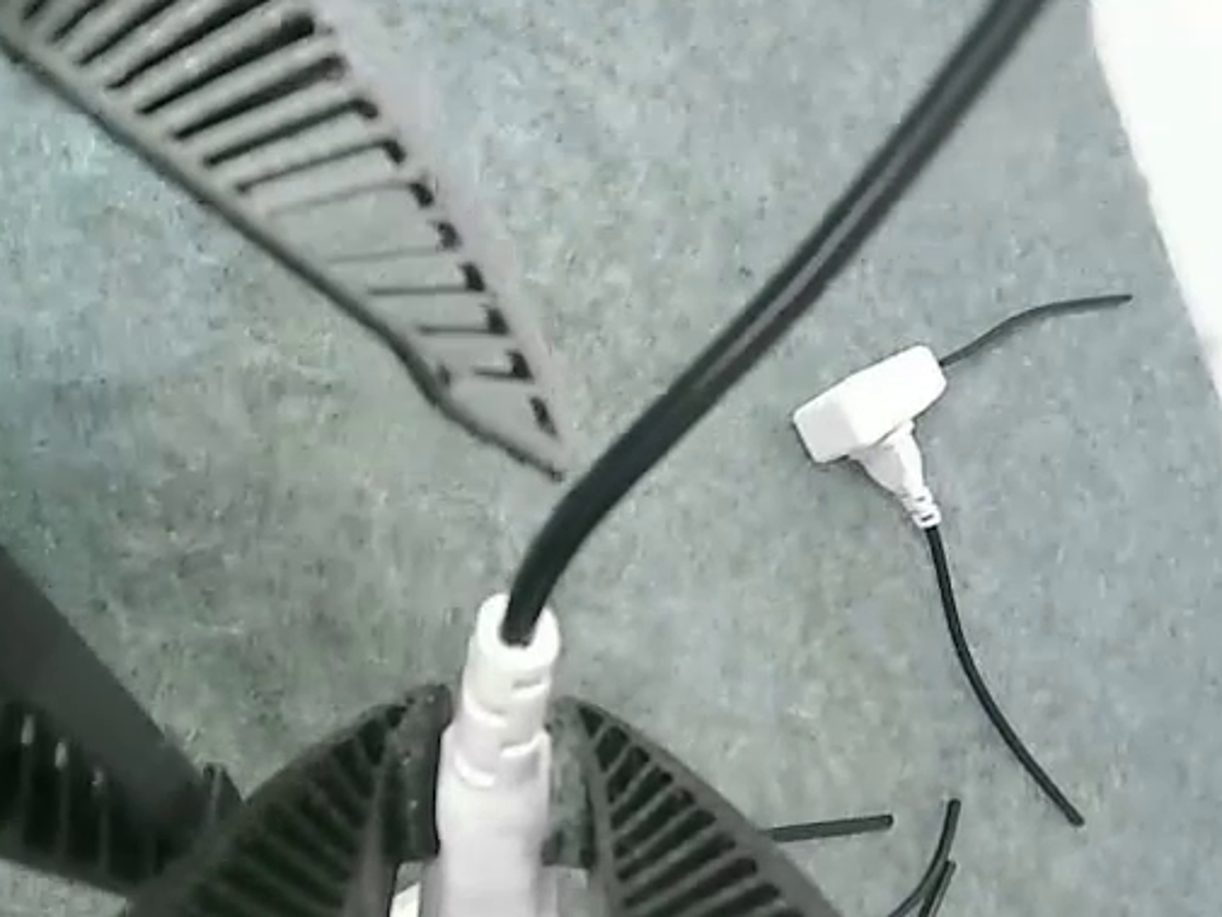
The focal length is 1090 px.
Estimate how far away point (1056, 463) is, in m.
0.425
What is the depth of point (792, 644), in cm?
36.5
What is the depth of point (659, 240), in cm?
37.4
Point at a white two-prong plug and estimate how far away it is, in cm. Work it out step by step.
Pixel: (487, 821)
Opposite edges: (436, 786), (550, 792)
Apparent span = sqrt((550 - 436)^2 + (792 - 786)^2) = 114 px
Real span ≈ 1.1 cm
Distance from the camera = focal length * real span / apparent span = 1090 * 1.1 / 114 = 10.5 cm
